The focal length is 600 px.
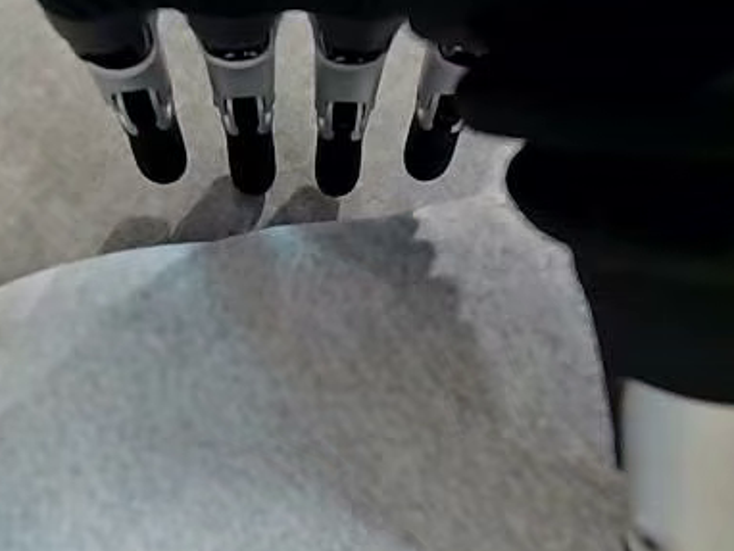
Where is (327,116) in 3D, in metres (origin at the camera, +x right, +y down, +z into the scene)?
(-0.010, -0.039, 0.151)

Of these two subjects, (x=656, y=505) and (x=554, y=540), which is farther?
(x=554, y=540)

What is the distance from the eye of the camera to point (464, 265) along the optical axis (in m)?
0.165

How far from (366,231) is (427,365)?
42mm

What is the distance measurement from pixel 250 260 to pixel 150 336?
0.034 meters

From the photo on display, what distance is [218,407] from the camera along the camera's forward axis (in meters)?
0.150

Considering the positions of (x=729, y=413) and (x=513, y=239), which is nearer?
(x=729, y=413)

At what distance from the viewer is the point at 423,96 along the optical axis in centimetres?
14.7

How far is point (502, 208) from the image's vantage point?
171 mm

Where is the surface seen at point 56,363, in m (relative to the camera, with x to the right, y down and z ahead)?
(-0.082, 0.023, 0.152)

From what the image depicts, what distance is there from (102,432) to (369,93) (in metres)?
0.108

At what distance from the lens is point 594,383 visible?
14.8 cm

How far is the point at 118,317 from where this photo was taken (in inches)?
6.18

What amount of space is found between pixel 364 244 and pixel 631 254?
0.359ft

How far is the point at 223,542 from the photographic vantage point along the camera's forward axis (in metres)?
0.134

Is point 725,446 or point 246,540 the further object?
point 246,540

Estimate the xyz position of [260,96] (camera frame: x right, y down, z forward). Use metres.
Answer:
(-0.027, -0.045, 0.152)

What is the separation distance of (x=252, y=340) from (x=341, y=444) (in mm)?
36

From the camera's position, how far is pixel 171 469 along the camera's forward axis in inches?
5.62

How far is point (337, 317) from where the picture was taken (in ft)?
0.526
